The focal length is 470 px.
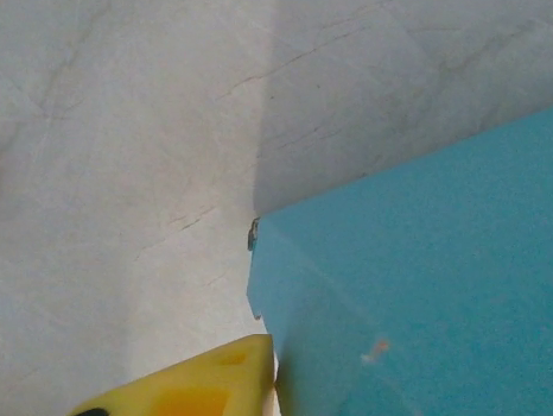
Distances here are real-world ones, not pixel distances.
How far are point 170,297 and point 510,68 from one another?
0.630 ft

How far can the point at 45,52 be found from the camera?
18.0 centimetres

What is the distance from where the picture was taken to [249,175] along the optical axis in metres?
0.204

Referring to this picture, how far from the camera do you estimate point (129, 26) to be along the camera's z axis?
0.184m

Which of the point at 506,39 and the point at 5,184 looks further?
the point at 506,39

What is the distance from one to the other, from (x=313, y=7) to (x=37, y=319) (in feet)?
0.572

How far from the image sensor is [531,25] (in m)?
0.214

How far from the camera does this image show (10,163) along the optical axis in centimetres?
18.6

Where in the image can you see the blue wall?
(488, 301)

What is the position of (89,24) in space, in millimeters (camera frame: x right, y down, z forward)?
(-73, -72, 181)

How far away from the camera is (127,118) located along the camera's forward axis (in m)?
0.190

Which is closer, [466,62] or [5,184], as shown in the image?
[5,184]

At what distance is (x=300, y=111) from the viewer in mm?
202

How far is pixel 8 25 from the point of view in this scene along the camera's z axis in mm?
176

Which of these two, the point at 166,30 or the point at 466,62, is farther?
the point at 466,62

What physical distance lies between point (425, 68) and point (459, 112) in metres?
0.027

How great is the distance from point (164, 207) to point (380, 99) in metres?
0.107

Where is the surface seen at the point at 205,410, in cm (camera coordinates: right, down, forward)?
(-1.1, 3.1, 7.4)
